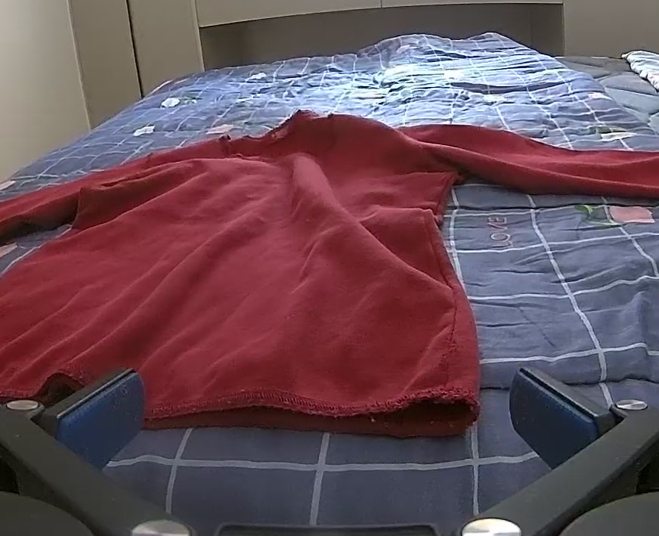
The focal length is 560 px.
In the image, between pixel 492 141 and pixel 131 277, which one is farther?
pixel 492 141

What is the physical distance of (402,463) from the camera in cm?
24.0

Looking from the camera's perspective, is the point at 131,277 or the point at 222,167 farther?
the point at 222,167

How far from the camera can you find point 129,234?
1.655 ft

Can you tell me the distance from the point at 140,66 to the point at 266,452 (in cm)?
217.0

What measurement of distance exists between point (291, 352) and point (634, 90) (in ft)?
3.606

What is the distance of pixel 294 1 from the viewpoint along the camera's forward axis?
193.3 centimetres

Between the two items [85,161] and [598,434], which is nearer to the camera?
[598,434]

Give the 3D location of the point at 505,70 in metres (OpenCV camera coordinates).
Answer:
(0.358, -0.397, 1.063)

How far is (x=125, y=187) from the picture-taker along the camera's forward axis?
22.75 inches

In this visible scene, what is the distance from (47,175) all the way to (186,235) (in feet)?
1.344

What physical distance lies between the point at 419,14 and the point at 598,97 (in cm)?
142.0

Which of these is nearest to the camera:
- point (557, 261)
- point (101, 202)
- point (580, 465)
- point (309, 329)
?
point (580, 465)

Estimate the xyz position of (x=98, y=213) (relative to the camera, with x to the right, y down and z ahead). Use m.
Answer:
(-0.241, -0.055, 0.555)

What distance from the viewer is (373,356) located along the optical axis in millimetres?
290

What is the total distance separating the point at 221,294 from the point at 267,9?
1859 mm

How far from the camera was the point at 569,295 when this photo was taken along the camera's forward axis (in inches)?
13.44

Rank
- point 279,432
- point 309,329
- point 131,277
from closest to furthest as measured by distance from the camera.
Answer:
point 279,432, point 309,329, point 131,277

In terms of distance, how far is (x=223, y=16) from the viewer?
1988 millimetres

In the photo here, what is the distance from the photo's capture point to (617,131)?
64.3 cm

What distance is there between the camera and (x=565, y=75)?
36.35 inches

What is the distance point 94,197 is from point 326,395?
40.5 centimetres

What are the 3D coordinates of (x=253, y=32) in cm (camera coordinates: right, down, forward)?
(-32.0, -98.2, 221.9)
